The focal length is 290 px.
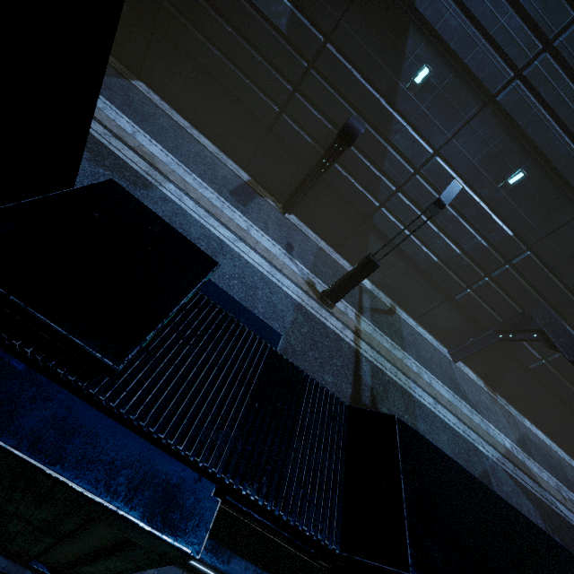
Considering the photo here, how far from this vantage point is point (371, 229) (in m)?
13.9

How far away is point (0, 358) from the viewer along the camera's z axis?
144cm

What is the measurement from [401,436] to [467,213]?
12.8 meters

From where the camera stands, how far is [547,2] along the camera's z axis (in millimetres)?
8883

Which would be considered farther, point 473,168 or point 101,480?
point 473,168

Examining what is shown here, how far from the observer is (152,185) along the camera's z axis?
8734 millimetres

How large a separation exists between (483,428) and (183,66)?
20602 millimetres

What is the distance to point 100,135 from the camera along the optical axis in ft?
28.3

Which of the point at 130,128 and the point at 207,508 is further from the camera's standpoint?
the point at 130,128

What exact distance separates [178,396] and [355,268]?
340 inches

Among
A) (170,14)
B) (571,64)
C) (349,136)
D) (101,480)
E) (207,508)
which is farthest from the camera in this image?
(170,14)

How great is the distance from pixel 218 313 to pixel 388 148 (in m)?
12.1

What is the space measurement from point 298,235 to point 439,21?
8.76 metres

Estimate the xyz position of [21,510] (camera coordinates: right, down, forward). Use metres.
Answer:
(-1.67, 1.41, 1.81)

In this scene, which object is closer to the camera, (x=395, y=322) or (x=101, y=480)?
(x=101, y=480)

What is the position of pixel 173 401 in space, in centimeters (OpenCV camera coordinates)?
(-69, 69, 174)

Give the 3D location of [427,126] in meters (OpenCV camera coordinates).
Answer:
(5.54, -6.35, 11.33)

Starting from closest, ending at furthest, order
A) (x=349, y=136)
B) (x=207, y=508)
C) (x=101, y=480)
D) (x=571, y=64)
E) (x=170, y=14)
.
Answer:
(x=101, y=480) → (x=207, y=508) → (x=349, y=136) → (x=571, y=64) → (x=170, y=14)

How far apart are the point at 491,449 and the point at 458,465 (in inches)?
499

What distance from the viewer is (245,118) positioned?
501 inches

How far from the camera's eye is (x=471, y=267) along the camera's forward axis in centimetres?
1351

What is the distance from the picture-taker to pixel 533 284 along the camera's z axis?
43.5 ft

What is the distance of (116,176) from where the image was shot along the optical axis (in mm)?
7984
